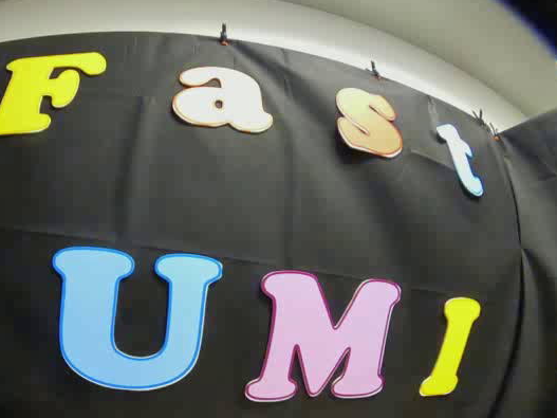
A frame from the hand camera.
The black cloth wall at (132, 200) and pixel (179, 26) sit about 71.1 cm from each other.
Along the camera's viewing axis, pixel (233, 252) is 66.1 cm out.
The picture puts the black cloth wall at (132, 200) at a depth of 62.8 cm.
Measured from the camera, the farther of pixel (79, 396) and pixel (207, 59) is pixel (207, 59).
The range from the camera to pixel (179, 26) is 91.8 cm.
